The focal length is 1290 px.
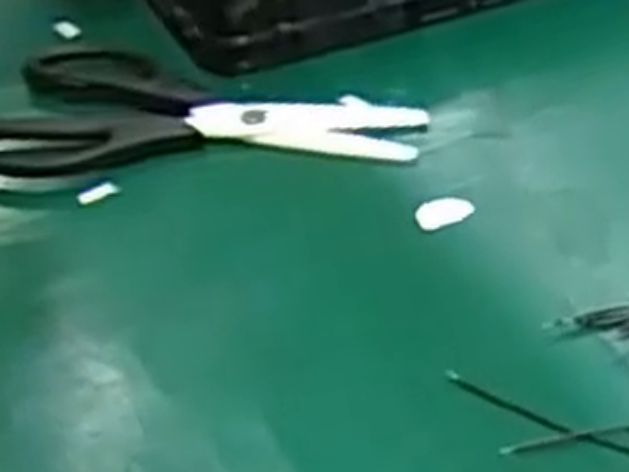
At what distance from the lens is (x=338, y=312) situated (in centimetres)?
49.1

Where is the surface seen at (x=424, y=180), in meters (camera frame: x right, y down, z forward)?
(0.047, -0.024, 0.560)

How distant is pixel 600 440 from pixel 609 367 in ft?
0.13

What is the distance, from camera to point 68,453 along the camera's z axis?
44.2cm

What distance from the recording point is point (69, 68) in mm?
653

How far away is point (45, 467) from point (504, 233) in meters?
0.20

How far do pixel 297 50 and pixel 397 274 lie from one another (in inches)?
7.19

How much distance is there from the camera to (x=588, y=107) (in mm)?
609

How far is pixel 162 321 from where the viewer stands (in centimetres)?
50.4

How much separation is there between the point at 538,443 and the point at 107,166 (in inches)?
9.74

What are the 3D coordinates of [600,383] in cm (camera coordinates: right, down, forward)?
(9.9, 5.1, 44.2)

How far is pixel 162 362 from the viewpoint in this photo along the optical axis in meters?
0.48

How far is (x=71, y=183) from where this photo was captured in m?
0.58

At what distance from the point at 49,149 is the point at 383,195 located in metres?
0.15

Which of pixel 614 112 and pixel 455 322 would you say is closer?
pixel 455 322

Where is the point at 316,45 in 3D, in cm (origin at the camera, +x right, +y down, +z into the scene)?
(0.2, -9.3, 65.7)

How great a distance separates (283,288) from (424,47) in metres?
0.20

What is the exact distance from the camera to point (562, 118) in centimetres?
60.0

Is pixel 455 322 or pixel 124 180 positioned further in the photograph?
pixel 124 180

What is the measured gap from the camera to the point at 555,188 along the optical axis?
1.813ft
